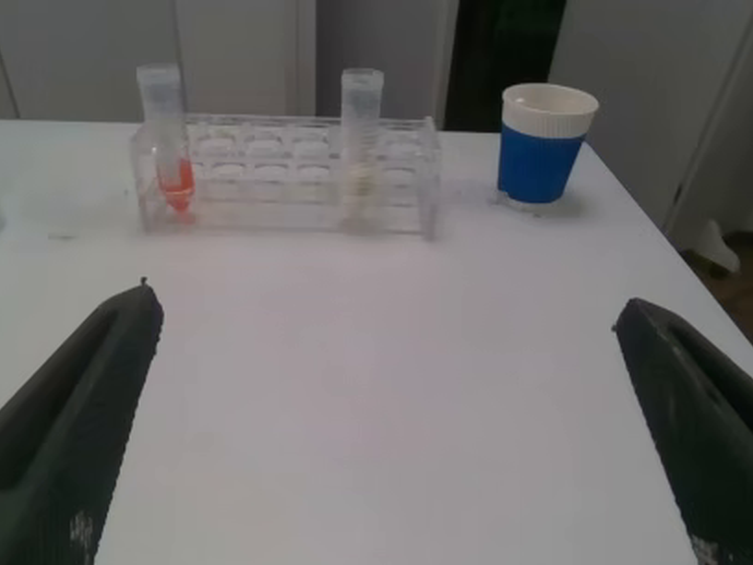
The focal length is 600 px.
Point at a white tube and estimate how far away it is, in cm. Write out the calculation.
Pixel: (358, 126)
Edge pixels: (358, 231), (362, 69)
Span in the image = √((362 − 358)² + (231 − 69)²) = 162 px
Physical span ≈ 12.1 cm
Distance from the camera = focal length × physical span ÷ span in the image = 600 × 12.1 ÷ 162 = 44.8 cm
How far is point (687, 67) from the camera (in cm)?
139.1
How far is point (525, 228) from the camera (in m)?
0.502
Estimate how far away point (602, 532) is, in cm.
28.1
